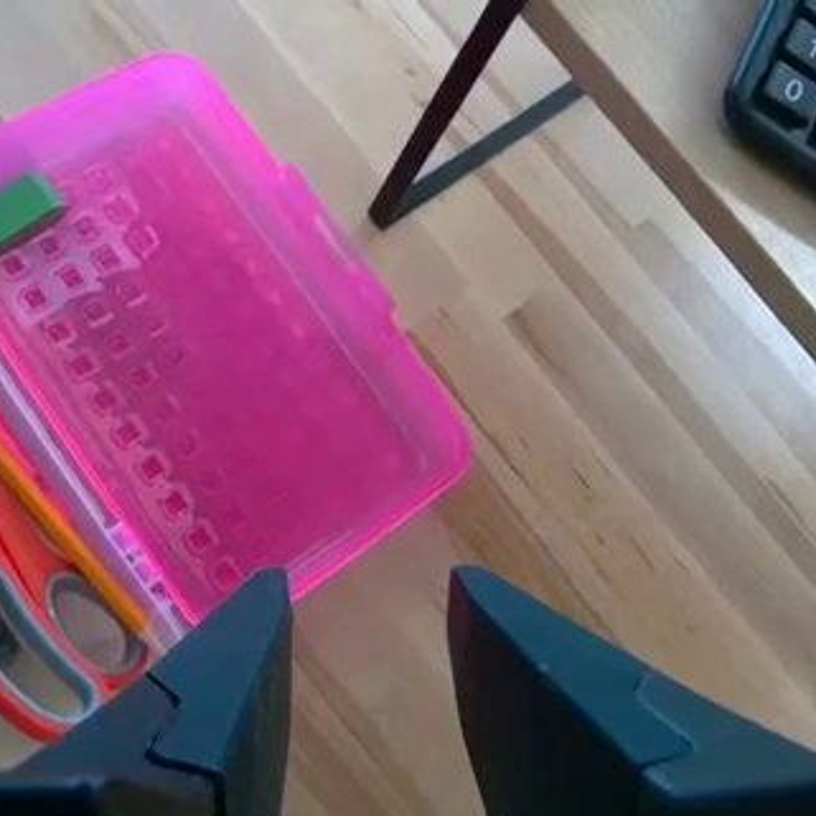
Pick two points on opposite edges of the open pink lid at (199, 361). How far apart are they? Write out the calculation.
Physical size ≈ 22.0 cm
Opposite edges: (38, 107), (335, 573)
Apparent size = √((335 - 38)² + (573 - 107)²) = 553 px
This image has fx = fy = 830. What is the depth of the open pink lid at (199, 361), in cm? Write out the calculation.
Depth = focal length × physical size / apparent size = 830 × 22.0 / 553 = 33.0 cm
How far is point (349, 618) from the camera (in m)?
0.34
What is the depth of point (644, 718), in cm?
6.6
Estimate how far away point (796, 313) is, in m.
0.25
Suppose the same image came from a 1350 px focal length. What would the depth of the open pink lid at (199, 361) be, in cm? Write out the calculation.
Depth = focal length × physical size / apparent size = 1350 × 22.0 / 553 = 53.7 cm
